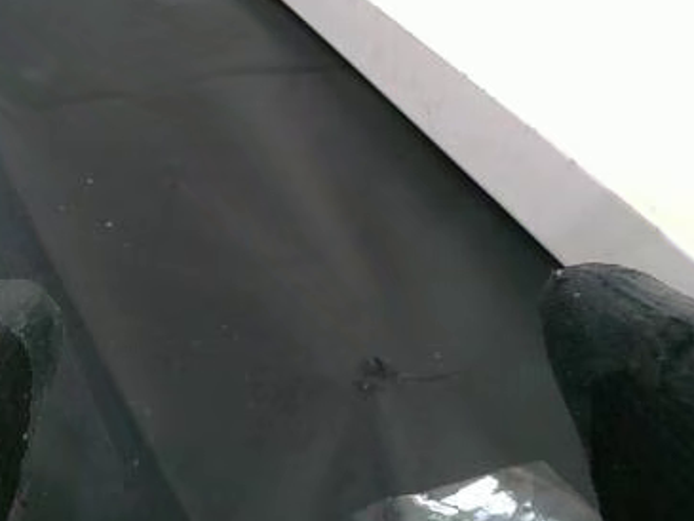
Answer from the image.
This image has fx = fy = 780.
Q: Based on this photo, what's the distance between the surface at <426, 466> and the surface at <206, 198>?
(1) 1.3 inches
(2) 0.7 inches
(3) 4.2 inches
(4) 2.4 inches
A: (3) 4.2 inches
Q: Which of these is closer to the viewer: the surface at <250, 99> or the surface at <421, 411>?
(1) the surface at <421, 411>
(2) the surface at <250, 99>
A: (1) the surface at <421, 411>
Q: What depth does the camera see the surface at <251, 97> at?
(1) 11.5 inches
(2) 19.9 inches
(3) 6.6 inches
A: (1) 11.5 inches
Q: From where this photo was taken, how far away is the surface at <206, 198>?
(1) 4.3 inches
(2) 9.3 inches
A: (2) 9.3 inches
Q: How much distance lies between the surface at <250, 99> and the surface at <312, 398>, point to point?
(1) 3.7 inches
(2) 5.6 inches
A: (2) 5.6 inches
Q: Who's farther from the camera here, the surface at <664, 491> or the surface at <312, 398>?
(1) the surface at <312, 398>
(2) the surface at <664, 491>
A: (1) the surface at <312, 398>
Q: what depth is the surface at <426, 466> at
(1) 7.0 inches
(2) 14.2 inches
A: (1) 7.0 inches
